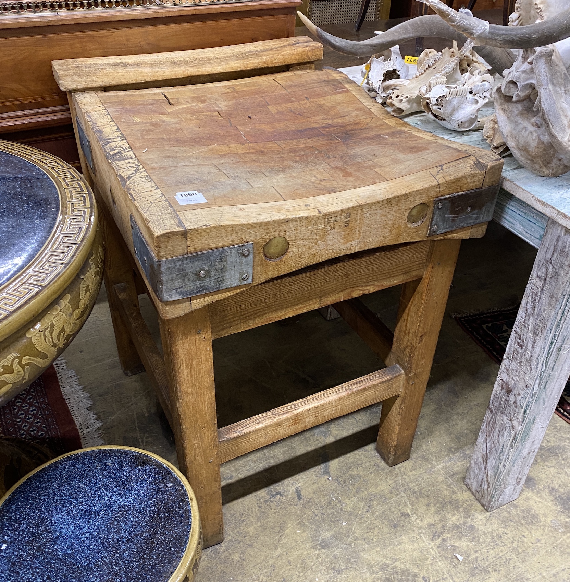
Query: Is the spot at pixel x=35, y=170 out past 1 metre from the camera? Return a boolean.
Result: true
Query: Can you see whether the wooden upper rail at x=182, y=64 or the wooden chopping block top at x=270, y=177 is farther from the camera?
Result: wooden upper rail
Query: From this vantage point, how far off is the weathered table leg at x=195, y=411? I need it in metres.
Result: 1.67
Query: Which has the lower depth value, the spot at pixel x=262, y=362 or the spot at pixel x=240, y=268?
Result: spot at pixel x=240, y=268
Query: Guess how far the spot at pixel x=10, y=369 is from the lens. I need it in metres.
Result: 1.40
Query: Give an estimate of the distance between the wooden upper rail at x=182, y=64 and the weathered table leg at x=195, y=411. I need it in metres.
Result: 0.78
